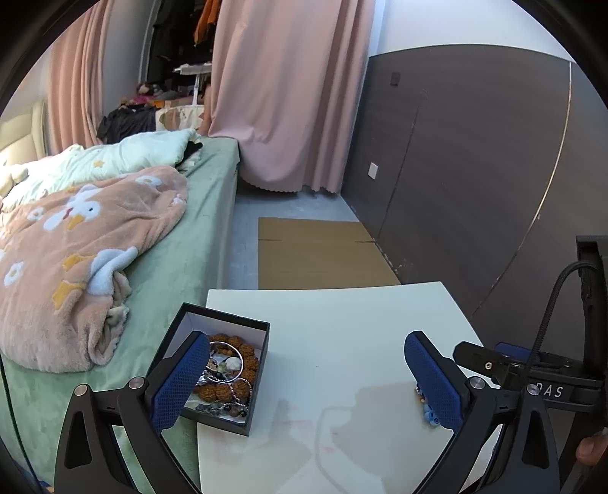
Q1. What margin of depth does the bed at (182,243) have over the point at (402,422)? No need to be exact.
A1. 20 cm.

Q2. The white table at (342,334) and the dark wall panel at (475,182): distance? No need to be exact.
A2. 74 cm.

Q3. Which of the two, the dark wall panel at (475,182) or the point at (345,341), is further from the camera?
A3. The dark wall panel at (475,182).

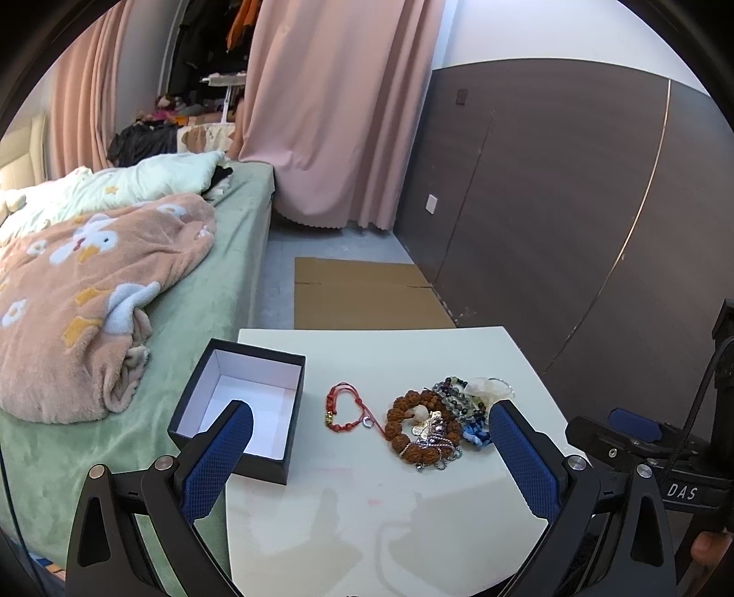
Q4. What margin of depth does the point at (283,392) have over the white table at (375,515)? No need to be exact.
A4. 8 cm.

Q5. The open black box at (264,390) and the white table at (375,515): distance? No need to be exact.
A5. 18 cm.

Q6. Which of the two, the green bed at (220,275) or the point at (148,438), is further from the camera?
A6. The green bed at (220,275).

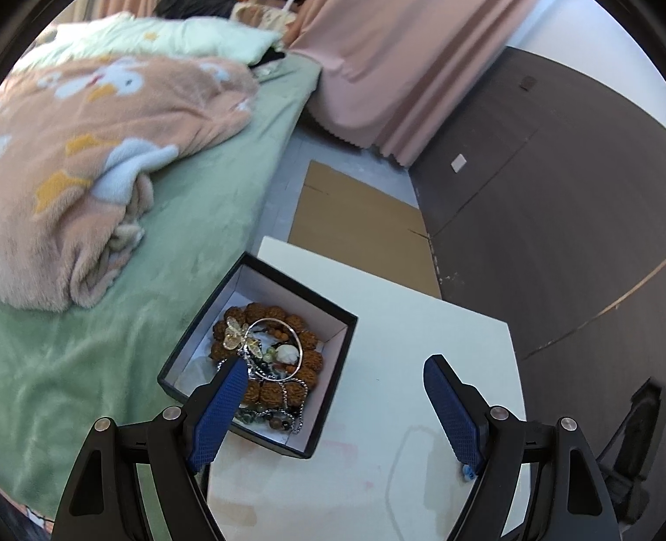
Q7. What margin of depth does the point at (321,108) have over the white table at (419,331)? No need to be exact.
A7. 94 cm.

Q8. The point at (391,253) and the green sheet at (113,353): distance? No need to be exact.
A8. 106 cm.

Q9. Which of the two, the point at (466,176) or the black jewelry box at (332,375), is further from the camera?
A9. The point at (466,176).

